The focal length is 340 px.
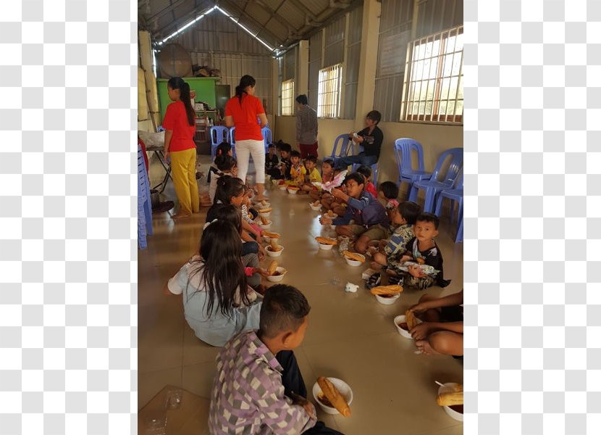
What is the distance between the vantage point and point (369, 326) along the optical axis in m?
2.08

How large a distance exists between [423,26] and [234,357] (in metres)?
5.19

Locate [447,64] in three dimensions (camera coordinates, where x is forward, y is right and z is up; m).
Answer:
(4.42, 1.91, 2.00)

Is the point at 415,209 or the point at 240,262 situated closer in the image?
the point at 240,262

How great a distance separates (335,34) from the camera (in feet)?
25.2

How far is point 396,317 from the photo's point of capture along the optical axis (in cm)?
208

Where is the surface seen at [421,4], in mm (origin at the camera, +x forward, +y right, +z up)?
(4785, 1701, 2999)

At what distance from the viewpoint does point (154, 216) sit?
4.16 meters

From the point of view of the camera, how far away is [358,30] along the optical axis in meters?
6.56

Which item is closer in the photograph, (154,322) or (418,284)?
(154,322)

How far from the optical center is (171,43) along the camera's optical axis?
12.2 metres

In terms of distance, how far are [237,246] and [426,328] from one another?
43.2 inches

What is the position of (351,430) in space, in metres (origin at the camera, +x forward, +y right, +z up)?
(1.39, 0.21, -0.87)

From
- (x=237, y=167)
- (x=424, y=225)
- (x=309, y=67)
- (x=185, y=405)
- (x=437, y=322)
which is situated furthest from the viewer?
(x=309, y=67)

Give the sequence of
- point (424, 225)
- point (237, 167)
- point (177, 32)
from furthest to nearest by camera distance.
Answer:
point (177, 32)
point (237, 167)
point (424, 225)

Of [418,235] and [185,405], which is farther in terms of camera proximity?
[418,235]

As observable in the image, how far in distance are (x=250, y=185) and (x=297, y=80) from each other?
6.10 metres

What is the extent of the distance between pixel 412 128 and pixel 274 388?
185 inches

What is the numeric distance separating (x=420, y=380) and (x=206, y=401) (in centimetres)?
102

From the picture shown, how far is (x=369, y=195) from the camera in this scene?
11.4 feet

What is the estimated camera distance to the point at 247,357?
43.5 inches

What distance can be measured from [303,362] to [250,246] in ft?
3.66

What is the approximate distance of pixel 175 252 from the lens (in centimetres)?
313
